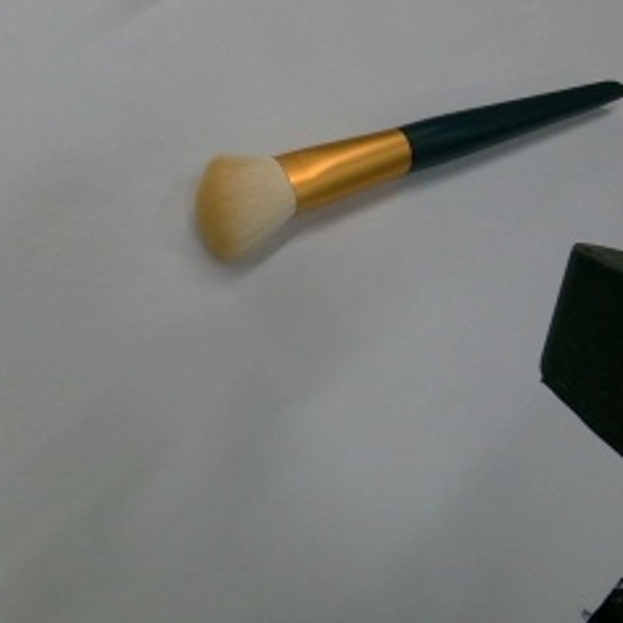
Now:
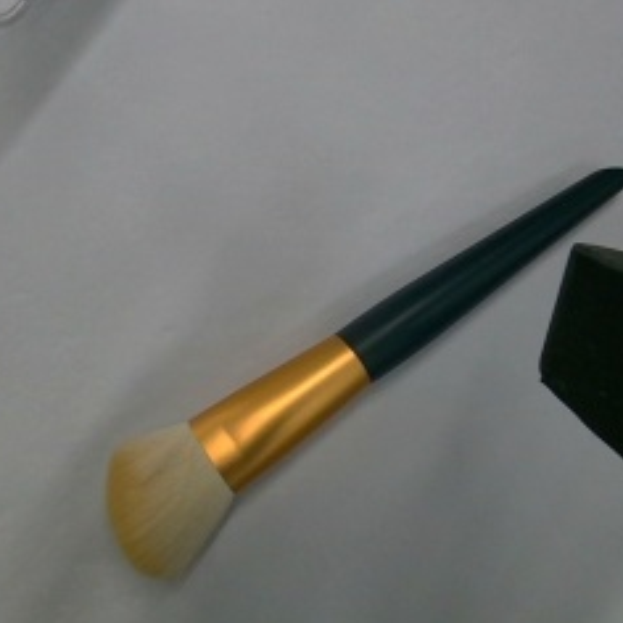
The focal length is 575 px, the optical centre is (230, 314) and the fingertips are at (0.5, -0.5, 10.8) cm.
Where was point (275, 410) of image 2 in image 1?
[338, 160]
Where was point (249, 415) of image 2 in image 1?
[318, 161]
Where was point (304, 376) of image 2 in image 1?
[363, 144]
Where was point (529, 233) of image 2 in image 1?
[532, 106]
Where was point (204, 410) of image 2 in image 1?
[285, 153]
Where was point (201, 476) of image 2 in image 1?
[279, 184]
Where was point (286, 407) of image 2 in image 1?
[346, 160]
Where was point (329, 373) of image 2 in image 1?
[383, 145]
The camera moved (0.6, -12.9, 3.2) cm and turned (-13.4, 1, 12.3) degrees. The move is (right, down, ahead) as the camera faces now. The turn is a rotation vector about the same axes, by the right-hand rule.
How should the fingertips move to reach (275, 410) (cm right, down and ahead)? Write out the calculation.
Same point in image 1: (338, 160)
Lens distortion: small
Without the rotation = (338, 160) rotated by (13.4, -1, -12.3) degrees = (284, -16)
Disparity in y = -16 - 410 = -426 px
Pixels from centre = -16 - 314 = -330 px
Depth = (focal length * move down - pixels from centre * move ahead) / disparity = (575 * (-12.9) - (-330) * 3.2) / (-426) = (-7417.5 - (-1056)) / (-426) = -6361.5 / (-426) = 14.9 cm
Right of the camera = (x - centre x) * depth / focal length = (275 - 230) * 14.9 / 575 = 1.2 cm
Down from the camera = (y - centre y) * depth / focal length = (410 - 314) * 14.9 / 575 = 2.5 cm
Offset = (right, down, depth) - fingertips = (1.2, 2.5, 14.9) - (0.5, -0.5, 10.8) = (0.7, 3.0, 4.1) cm
Between the fingers? no
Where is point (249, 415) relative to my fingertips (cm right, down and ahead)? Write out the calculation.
Same point in image 1: (318, 161)
Lens distortion: small
Without the rotation = (318, 161) rotated by (13.4, -1, -12.3) degrees = (263, -11)
Disparity in y = -11 - 415 = -426 px
Pixels from centre = -11 - 314 = -325 px
Depth = (focal length * move down - pixels from centre * move ahead) / disparity = (575 * (-12.9) - (-325) * 3.2) / (-426) = (-7417.5 - (-1040)) / (-426) = -6377.5 / (-426) = 15.0 cm
Right of the camera = (x - centre x) * depth / focal length = (249 - 230) * 15.0 / 575 = 0.5 cm
Down from the camera = (y - centre y) * depth / focal length = (415 - 314) * 15.0 / 575 = 2.6 cm
Offset = (right, down, depth) - fingertips = (0.5, 2.6, 15.0) - (0.5, -0.5, 10.8) = (0.0, 3.1, 4.2) cm
Between the fingers? no
